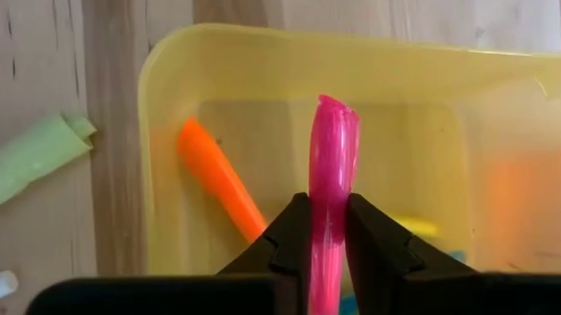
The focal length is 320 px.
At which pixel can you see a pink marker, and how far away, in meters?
[330,161], 0.096 meters

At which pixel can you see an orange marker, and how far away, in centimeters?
[219,185], 14.4 centimeters

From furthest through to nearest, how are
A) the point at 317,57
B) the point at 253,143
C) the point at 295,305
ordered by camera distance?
the point at 253,143
the point at 317,57
the point at 295,305

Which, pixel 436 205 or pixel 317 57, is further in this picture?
pixel 436 205

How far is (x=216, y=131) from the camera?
14.9cm

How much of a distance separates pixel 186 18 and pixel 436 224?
173mm

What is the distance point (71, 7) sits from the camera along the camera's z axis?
134 millimetres

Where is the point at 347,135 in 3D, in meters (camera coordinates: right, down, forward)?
(0.020, -0.007, 0.097)

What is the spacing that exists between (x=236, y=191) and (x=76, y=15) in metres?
0.098

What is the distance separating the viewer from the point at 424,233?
0.179 meters

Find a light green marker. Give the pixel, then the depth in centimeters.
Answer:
[30, 161], 11.9 centimeters

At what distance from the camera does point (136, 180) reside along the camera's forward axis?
0.140 metres

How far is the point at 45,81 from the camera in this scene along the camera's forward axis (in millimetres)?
131

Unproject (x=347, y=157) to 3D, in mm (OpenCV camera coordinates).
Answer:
(20, 0, 96)

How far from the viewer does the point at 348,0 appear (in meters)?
0.174

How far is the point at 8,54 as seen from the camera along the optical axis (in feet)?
0.417

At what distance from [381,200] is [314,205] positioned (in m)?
0.089

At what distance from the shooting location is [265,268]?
6.1cm

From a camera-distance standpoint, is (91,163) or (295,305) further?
(91,163)

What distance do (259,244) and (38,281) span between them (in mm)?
111
